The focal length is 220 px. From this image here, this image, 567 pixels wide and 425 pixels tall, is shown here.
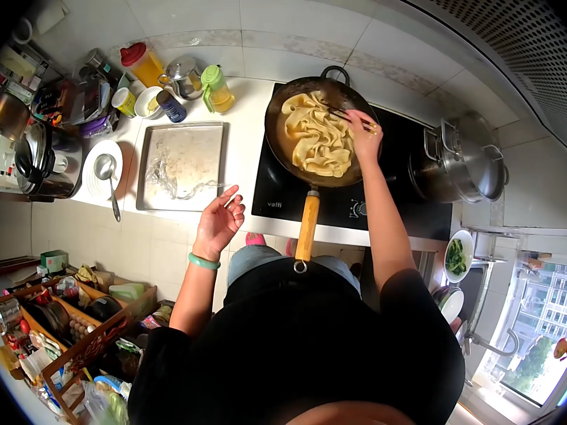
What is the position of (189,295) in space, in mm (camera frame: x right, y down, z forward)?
(-182, 159, 369)

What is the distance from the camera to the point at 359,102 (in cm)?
54.5

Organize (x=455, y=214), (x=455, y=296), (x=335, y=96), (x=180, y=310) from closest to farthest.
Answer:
1. (x=180, y=310)
2. (x=335, y=96)
3. (x=455, y=296)
4. (x=455, y=214)

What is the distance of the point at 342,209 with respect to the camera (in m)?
0.732

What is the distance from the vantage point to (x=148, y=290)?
1.286 metres

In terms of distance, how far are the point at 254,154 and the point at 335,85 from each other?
12.76 inches

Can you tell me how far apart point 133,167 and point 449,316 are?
1360 millimetres

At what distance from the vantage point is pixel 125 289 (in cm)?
115.6

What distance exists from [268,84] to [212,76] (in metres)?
0.229

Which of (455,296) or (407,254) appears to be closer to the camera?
(407,254)

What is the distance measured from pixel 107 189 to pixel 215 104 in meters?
0.458

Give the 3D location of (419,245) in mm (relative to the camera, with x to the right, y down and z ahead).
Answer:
(611, 150, 835)

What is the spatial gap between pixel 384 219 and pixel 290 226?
301mm

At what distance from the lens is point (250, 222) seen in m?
0.629

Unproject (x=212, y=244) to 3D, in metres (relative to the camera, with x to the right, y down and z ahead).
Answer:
(-0.134, 0.060, 0.393)

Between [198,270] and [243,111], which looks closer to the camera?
[198,270]

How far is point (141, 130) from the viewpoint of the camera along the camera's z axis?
601 mm

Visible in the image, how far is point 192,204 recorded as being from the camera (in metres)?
0.609

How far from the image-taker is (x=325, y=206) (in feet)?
2.629

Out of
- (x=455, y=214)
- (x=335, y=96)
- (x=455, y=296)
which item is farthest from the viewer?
(x=455, y=214)

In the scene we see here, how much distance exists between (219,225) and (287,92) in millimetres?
400

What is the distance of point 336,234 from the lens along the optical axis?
0.669m

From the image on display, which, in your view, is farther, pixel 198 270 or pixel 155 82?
pixel 155 82
